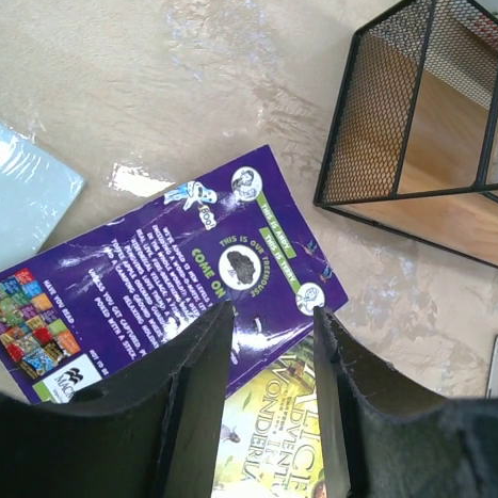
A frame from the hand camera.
Within the frame, could more equal-width items be lined up side by side to the left of the purple book @ (73, 314) than to its right? Return JSON. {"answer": "no"}
If you covered the left half of this photo with your hand, would most of the purple book @ (73, 314) still be visible? Return JSON. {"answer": "no"}
